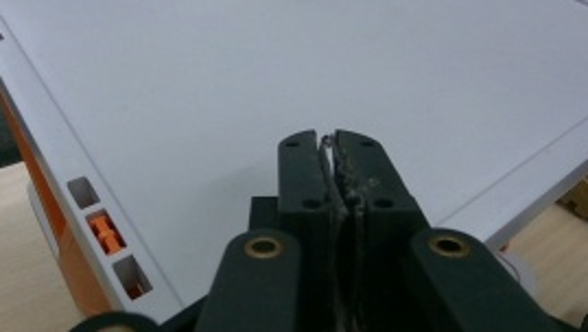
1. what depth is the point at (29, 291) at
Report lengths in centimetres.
27.4 cm
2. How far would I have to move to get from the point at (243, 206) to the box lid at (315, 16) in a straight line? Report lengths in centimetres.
10.7 cm
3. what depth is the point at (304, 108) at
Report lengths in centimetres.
14.2 cm
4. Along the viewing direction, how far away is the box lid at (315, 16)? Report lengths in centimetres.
18.8 cm
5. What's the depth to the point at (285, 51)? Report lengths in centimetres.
16.6 cm
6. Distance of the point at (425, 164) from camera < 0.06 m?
No
